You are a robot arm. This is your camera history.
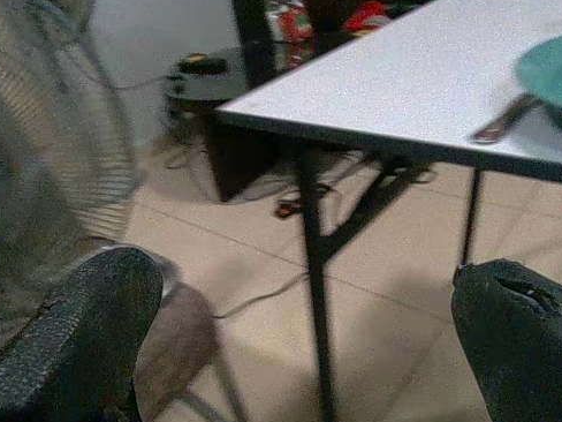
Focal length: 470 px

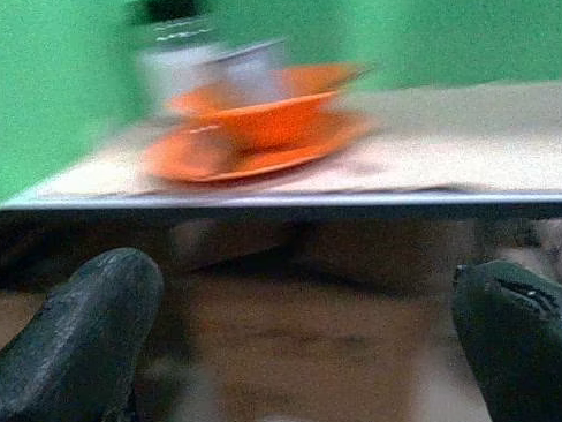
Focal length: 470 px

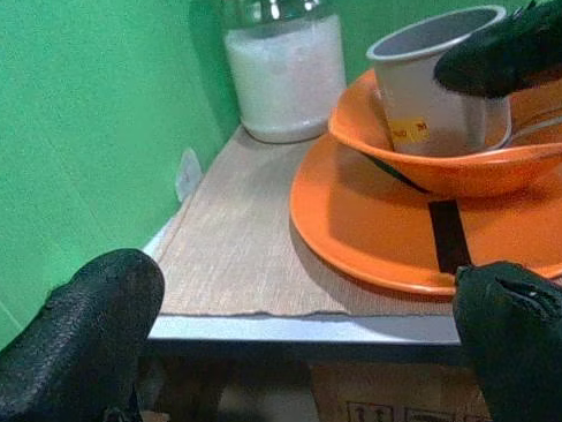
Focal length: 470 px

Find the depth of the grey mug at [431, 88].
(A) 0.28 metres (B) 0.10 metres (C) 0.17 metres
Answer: A
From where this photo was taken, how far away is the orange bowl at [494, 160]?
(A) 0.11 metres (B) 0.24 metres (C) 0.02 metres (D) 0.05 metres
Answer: B
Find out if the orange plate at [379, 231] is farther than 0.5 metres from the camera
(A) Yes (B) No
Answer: B
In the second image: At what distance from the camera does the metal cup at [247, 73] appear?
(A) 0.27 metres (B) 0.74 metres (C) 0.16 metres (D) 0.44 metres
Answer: D
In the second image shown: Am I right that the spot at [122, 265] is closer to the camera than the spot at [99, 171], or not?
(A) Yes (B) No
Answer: A
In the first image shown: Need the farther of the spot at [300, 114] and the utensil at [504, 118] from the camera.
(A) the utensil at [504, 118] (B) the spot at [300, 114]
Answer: B
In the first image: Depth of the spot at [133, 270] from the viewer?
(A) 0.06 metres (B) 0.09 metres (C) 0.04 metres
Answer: B
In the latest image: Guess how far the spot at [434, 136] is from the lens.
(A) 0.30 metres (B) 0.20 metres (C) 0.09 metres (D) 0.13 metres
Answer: A
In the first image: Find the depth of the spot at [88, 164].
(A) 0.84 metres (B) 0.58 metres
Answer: B
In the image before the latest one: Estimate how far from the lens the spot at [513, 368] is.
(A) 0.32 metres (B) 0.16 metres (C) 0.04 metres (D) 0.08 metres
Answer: D
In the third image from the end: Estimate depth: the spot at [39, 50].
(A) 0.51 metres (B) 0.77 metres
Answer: A
